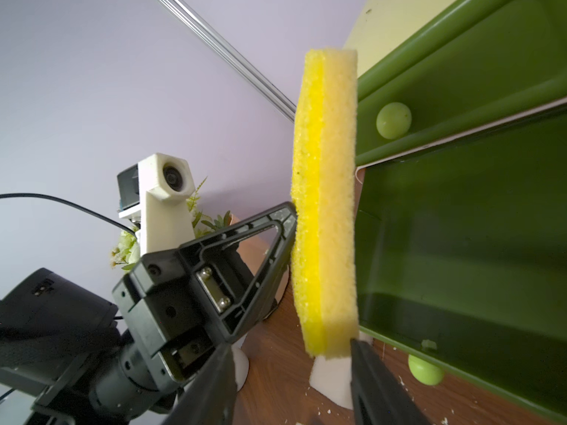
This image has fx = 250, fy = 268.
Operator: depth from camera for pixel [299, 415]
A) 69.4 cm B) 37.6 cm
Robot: B) 37.6 cm
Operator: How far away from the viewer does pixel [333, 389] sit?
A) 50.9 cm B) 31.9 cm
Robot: B) 31.9 cm
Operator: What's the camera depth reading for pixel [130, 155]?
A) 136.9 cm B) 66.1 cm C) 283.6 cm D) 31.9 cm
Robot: B) 66.1 cm
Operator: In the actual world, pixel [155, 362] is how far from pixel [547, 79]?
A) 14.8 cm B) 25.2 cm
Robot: B) 25.2 cm
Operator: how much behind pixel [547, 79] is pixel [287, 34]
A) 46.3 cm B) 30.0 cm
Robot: A) 46.3 cm
